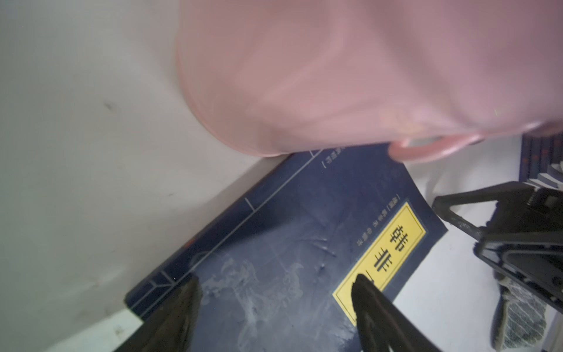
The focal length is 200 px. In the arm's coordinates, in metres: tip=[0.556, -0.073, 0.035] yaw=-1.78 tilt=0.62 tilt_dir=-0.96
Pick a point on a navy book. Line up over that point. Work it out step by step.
Navy book: at (337, 218)
Going straight down, the gripper lands at: (263, 266)
Offset right in the image ≈ 0.054 m
Offset up in the image ≈ 0.020 m
Image right, in the arm's axes = (cos(yaw), sin(yaw)) = (cos(-1.78), sin(-1.78)) = (-0.208, -0.978)
Image up, in the arm's axes = (-sin(yaw), cos(yaw)) = (0.978, -0.208)
Move = offset right × image right + offset up × image up = 0.054 × (-0.208, -0.978) + 0.020 × (0.978, -0.208) = (0.008, -0.057) m
Goal = tip + move = (0.556, -0.073) + (0.008, -0.057) = (0.564, -0.130) m
Length of the move = √(0.008² + (-0.057)²) = 0.058 m
Lined up to begin with (within 0.02 m)? 0.058 ≥ 0.02, so no
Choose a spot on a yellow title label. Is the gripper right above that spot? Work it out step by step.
Yellow title label: at (403, 232)
Going straight down, the gripper lands at: (263, 266)
Offset right in the image ≈ 0.117 m
Offset up in the image ≈ 0.004 m
Image right, in the arm's axes = (cos(yaw), sin(yaw)) = (cos(-1.78), sin(-1.78)) = (-0.208, -0.978)
Image up, in the arm's axes = (-sin(yaw), cos(yaw)) = (0.978, -0.208)
Move = offset right × image right + offset up × image up = 0.117 × (-0.208, -0.978) + 0.004 × (0.978, -0.208) = (-0.020, -0.115) m
Goal = tip + move = (0.556, -0.073) + (-0.020, -0.115) = (0.536, -0.188) m
Length of the move = √((-0.020)² + (-0.115)²) = 0.117 m
Lined up (within 0.02 m)? 0.117 ≥ 0.02, so no
